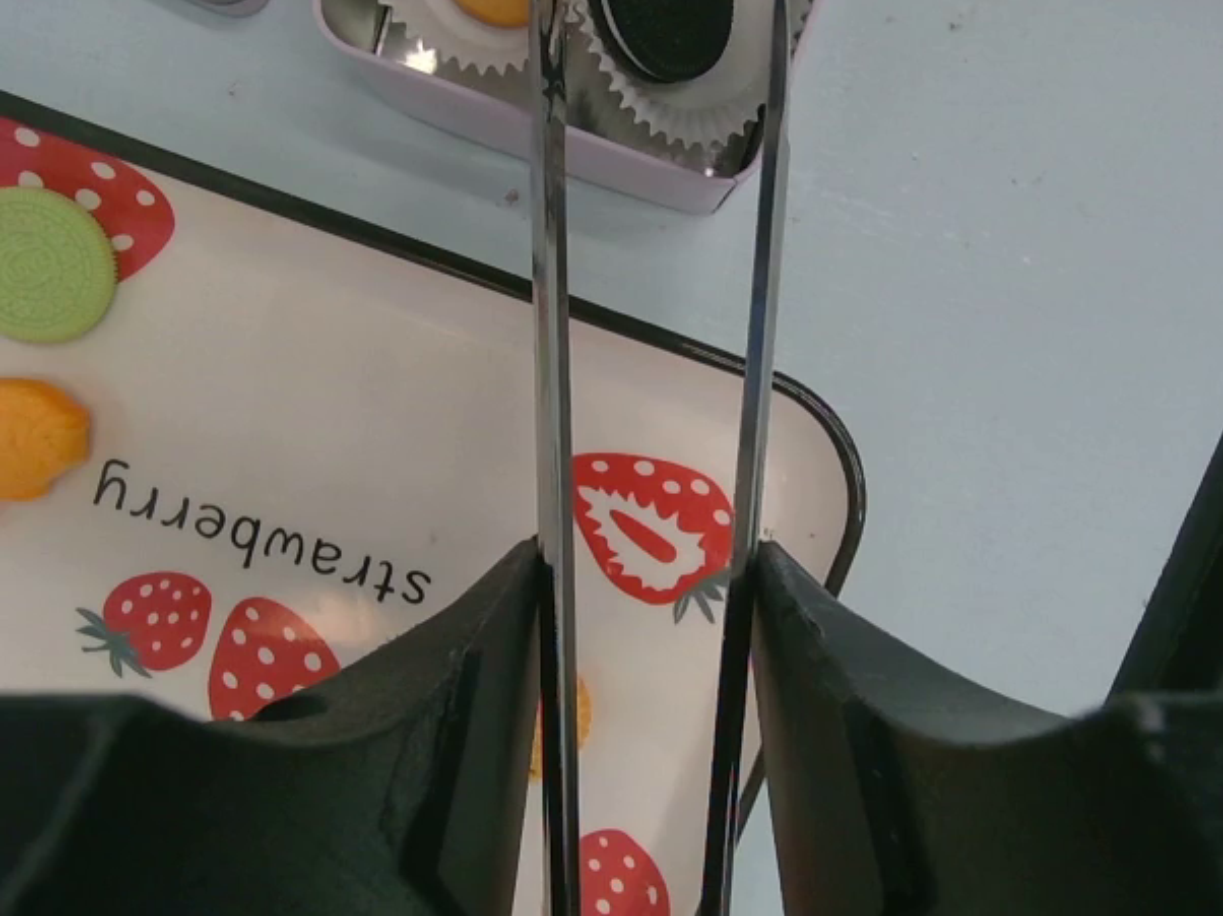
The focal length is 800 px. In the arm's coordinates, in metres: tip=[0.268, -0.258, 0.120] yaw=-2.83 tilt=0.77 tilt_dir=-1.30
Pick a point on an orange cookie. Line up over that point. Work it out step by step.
Orange cookie: pixel (43, 421)
Where the gripper would land: (638, 484)
Error right in the picture ≈ -0.173 m
Error up in the picture ≈ 0.022 m
Picture right, in the arm's axes = (cos(yaw), sin(yaw)) = (cos(-2.83), sin(-2.83)) = (-0.952, -0.307)
Picture up, in the arm's axes = (-sin(yaw), cos(yaw)) = (0.307, -0.952)
Move = error right · picture right + error up · picture up = -0.173 · (-0.952, -0.307) + 0.022 · (0.307, -0.952) = (0.171, 0.032) m
Goal = tip + move = (0.268, -0.258) + (0.171, 0.032) = (0.439, -0.226) m
Length of the move = √(0.171² + 0.032²) = 0.174 m
Already lined up (within 0.02 m)? 0.174 ≥ 0.02, so no
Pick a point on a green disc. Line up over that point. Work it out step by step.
Green disc: pixel (55, 252)
Where the gripper would land: (638, 484)
Error right in the picture ≈ -0.169 m
Error up in the picture ≈ 0.070 m
Picture right, in the arm's axes = (cos(yaw), sin(yaw)) = (cos(-2.83), sin(-2.83)) = (-0.952, -0.307)
Picture up, in the arm's axes = (-sin(yaw), cos(yaw)) = (0.307, -0.952)
Move = error right · picture right + error up · picture up = -0.169 · (-0.952, -0.307) + 0.070 · (0.307, -0.952) = (0.182, -0.015) m
Goal = tip + move = (0.268, -0.258) + (0.182, -0.015) = (0.450, -0.273) m
Length of the move = √(0.182² + (-0.015)²) = 0.183 m
Already lined up (within 0.02 m)? 0.183 ≥ 0.02, so no
